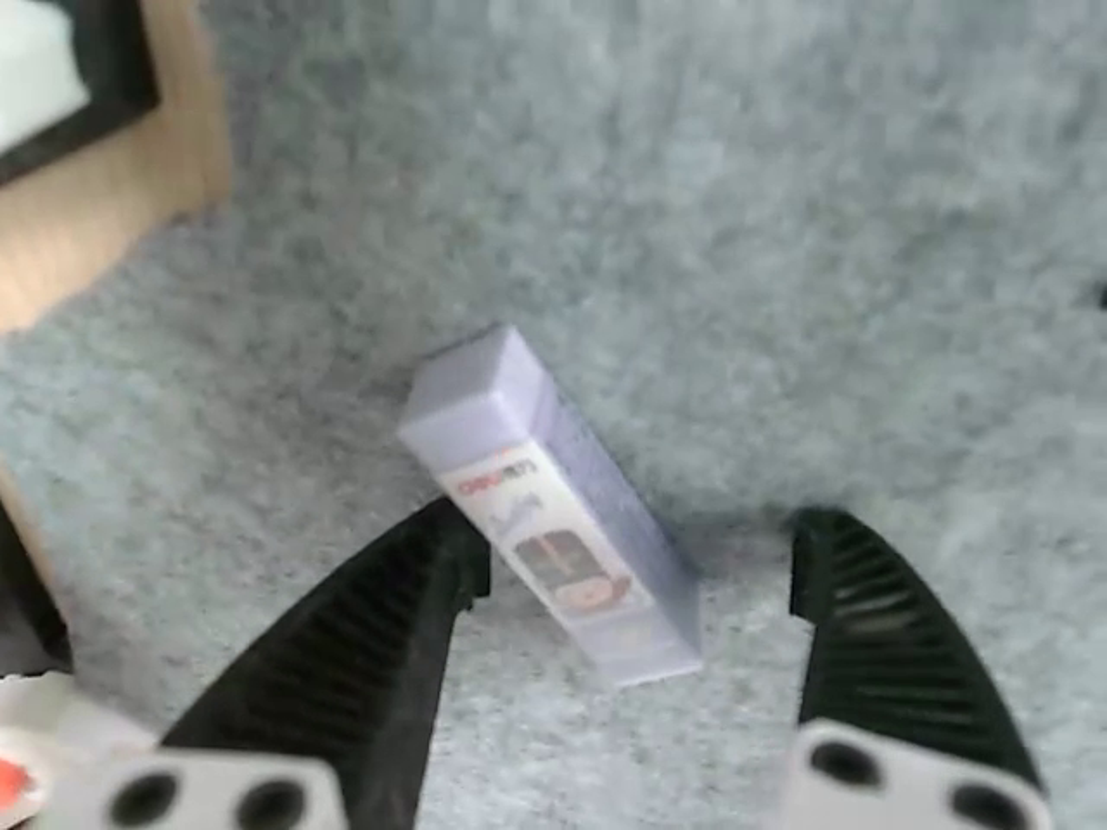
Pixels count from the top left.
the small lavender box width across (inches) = 0.9
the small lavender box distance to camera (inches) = 4.4
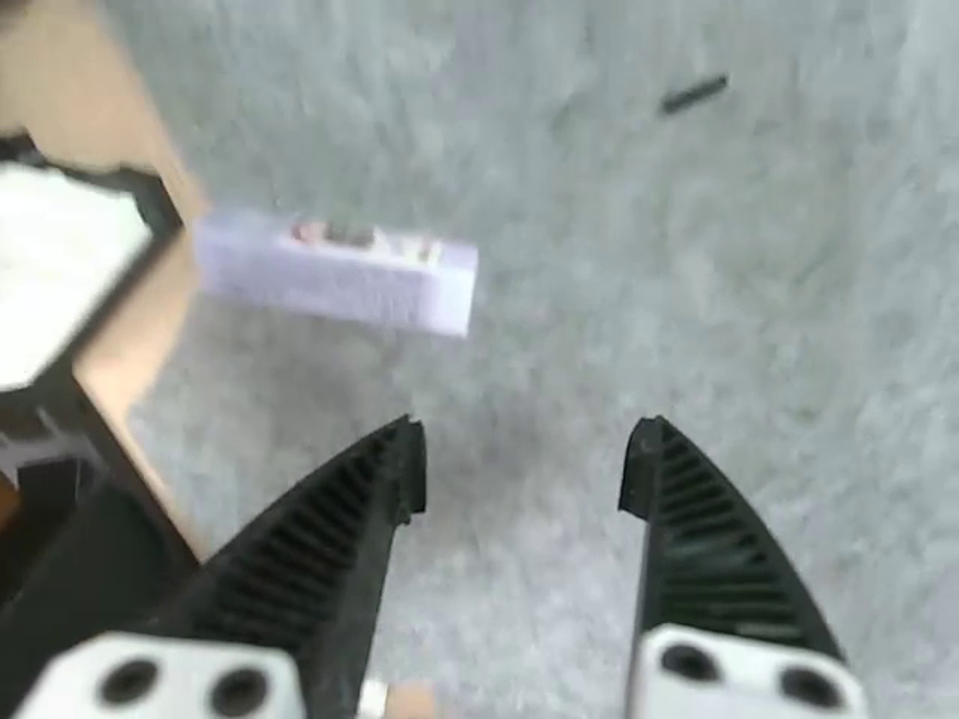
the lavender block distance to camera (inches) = 6.1
